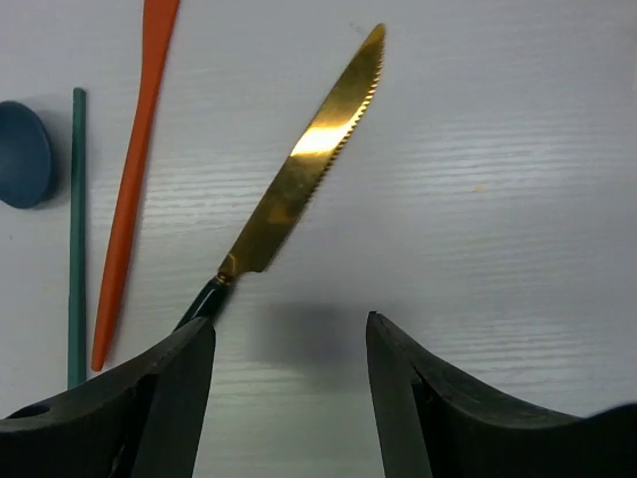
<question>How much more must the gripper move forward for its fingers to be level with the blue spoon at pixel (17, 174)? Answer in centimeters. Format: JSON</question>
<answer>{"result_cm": 6.5}</answer>
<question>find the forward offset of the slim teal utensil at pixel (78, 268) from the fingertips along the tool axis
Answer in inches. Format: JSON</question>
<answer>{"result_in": 1.7}</answer>
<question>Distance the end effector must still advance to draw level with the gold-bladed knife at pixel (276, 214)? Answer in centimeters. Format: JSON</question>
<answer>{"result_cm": 4.9}</answer>
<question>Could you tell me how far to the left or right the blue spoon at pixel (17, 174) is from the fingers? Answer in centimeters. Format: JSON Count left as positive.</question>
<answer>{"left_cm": 11.1}</answer>
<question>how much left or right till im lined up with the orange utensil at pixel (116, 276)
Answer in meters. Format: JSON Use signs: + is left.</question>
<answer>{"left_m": 0.073}</answer>
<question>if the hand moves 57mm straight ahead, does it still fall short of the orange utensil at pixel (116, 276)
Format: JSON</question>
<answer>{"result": false}</answer>
